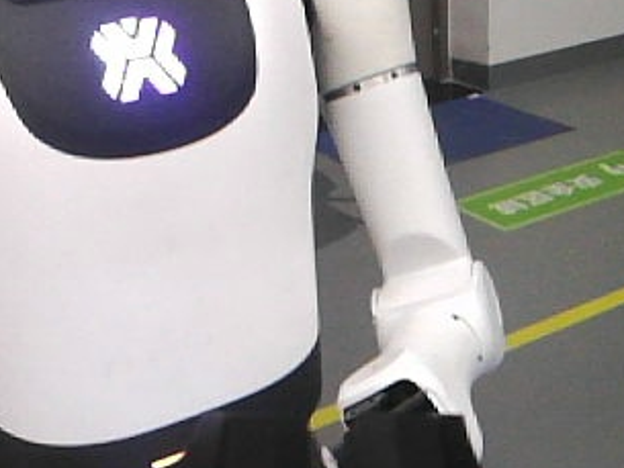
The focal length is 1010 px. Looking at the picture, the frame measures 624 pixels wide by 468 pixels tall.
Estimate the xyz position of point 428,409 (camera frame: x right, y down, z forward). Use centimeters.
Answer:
(6.9, 10.4, 60.0)

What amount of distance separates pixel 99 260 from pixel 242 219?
0.321 feet

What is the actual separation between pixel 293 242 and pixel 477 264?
0.174 m

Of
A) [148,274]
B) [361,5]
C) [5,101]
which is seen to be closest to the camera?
[5,101]

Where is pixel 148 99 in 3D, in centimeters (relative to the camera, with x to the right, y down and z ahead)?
(-10.0, -8.2, 61.4)

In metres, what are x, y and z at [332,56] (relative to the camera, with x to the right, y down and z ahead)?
(0.015, -0.135, 0.759)

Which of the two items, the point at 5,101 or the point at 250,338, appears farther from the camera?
the point at 250,338

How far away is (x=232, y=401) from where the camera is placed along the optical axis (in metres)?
0.690

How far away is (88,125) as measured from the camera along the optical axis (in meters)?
0.601

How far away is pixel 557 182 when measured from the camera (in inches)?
129.35

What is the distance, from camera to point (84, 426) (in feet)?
2.144

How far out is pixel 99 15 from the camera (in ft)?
1.994

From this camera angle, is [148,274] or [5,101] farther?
[148,274]

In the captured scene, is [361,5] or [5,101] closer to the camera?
[5,101]

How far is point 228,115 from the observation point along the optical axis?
0.643 meters

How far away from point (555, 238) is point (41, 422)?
2.408m

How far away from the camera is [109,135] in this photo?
606mm

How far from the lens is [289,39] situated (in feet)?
2.239

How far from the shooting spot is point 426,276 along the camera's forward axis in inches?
30.80

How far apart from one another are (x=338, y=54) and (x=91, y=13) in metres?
0.212

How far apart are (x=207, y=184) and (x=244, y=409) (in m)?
0.162

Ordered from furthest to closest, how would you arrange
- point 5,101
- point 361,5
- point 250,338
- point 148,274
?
1. point 361,5
2. point 250,338
3. point 148,274
4. point 5,101

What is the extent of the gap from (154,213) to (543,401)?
65.66 inches
